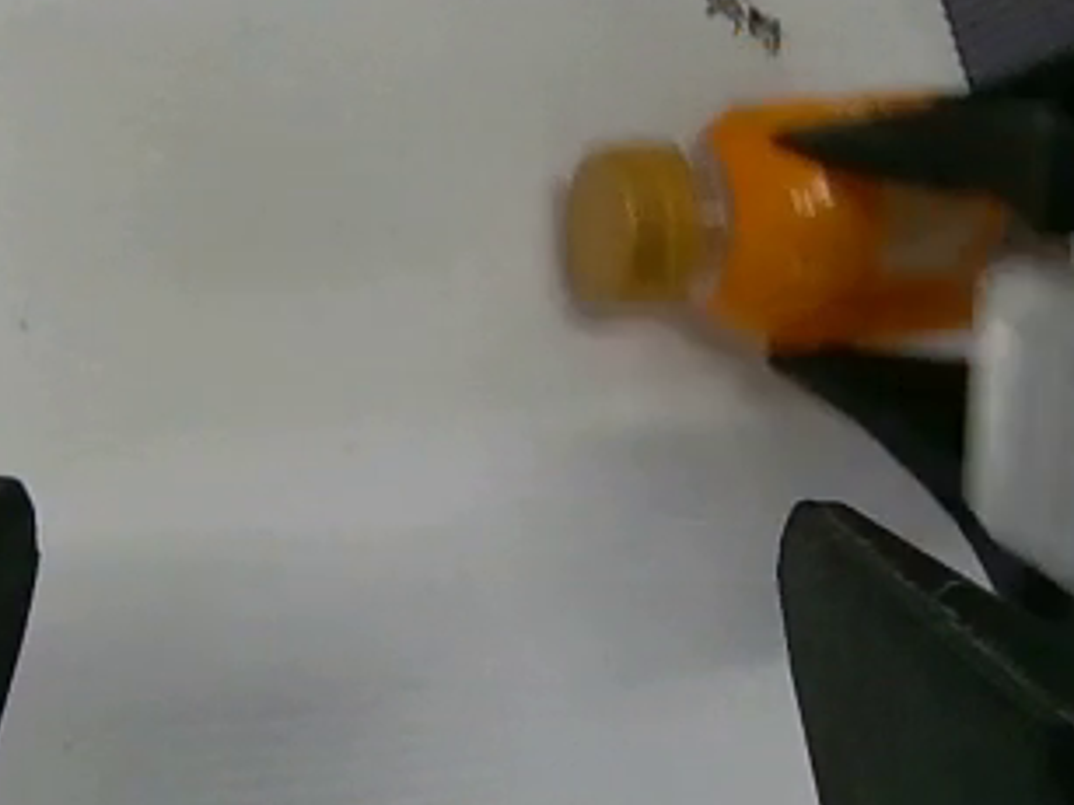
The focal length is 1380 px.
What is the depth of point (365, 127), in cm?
33.6
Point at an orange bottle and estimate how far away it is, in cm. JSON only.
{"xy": [792, 253], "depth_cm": 32.7}
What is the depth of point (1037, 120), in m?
0.249
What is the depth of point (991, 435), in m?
0.197
